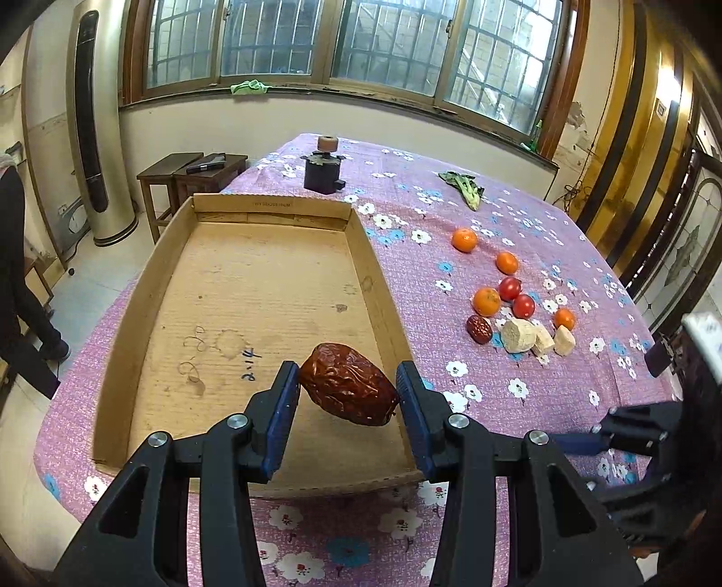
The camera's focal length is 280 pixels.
Point to the green leafy vegetable, then give the depth in centimeters.
=> (465, 190), 53.0 centimeters
Let me know the depth of the wrinkled red date located at (347, 394). (in centimeters) Leave out the unit.
=> 10.4
Find a brown knob and give the pixel.
=> (327, 144)
Can you see a cardboard tray?
=> Yes.
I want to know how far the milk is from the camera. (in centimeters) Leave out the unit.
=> Milk not visible.
